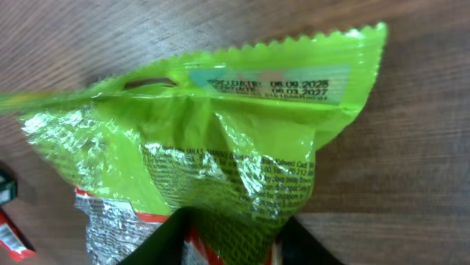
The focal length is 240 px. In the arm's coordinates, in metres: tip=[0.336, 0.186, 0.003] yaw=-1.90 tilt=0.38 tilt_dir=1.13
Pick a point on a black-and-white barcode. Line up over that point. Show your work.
Black-and-white barcode: at (12, 246)
Spot straight below the gripper: (232, 219)
Offset right in the image ≈ -0.243 m
Offset up in the image ≈ -0.126 m
Image right, in the arm's axes = (cos(yaw), sin(yaw)) = (cos(-1.90), sin(-1.90)) = (-0.323, -0.946)
Image up, in the arm's axes = (-sin(yaw), cos(yaw)) = (0.946, -0.323)
Move = offset right * image right + offset up * image up = -0.243 * (-0.323, -0.946) + (-0.126) * (0.946, -0.323) = (-0.041, 0.271) m
New position = tip + move = (0.336, 0.186) + (-0.041, 0.271) = (0.295, 0.457) m
Length of the move = sqrt((-0.041)^2 + 0.271^2) = 0.274 m
Lined up before moving (within 0.02 m)? 0.274 >= 0.02, so no
